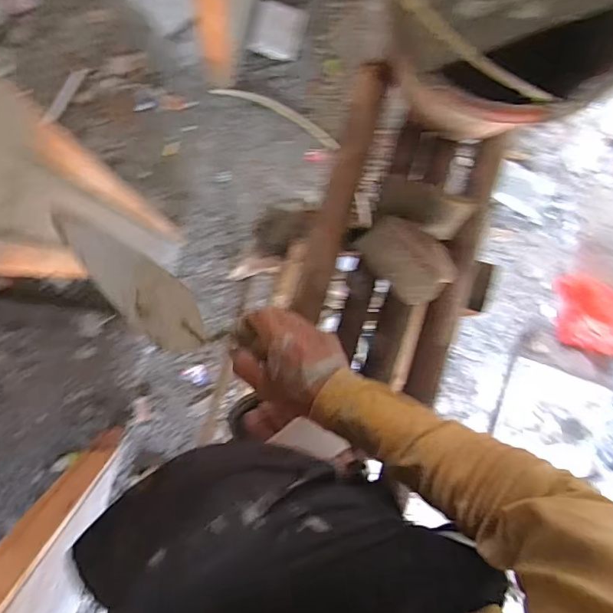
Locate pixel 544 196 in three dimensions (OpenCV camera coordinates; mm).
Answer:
(1300, -598, 2444)

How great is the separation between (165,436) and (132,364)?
0.383 m

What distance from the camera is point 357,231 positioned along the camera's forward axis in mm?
674

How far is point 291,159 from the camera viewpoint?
2250 mm

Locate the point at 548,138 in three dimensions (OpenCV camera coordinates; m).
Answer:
(1.283, -0.890, 2.367)

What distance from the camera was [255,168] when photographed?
2298 millimetres

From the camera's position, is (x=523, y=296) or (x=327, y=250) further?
(x=523, y=296)

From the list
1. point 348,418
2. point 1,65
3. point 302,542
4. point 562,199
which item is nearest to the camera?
point 302,542

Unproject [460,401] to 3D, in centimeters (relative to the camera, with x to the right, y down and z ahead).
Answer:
(82.0, 50.5, 242.8)

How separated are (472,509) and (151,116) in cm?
234.9

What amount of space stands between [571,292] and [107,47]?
2701 mm

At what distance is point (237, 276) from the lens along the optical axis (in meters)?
2.251

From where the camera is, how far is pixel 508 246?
2.567 metres

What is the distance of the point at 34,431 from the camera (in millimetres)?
2181

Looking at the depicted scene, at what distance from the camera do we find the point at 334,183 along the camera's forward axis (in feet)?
2.164

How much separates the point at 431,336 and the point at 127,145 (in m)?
2.101

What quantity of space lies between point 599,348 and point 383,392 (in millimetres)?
2506

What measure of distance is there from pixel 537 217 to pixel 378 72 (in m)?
2.127

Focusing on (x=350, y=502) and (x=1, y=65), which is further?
(x=1, y=65)

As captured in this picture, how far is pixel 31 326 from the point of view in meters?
2.185

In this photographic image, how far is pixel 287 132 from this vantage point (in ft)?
7.280

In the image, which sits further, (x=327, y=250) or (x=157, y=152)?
(x=157, y=152)

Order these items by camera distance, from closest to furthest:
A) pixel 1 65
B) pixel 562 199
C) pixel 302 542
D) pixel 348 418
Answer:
pixel 302 542
pixel 348 418
pixel 1 65
pixel 562 199
